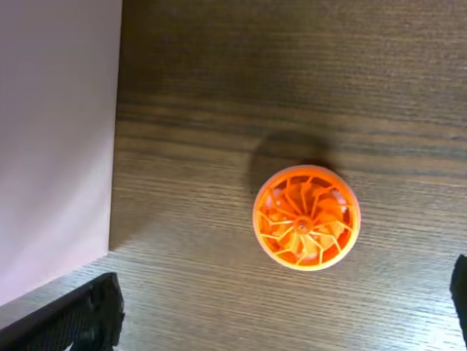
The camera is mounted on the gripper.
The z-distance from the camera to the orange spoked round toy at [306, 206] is 149 mm.
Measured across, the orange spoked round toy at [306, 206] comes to 51 mm.
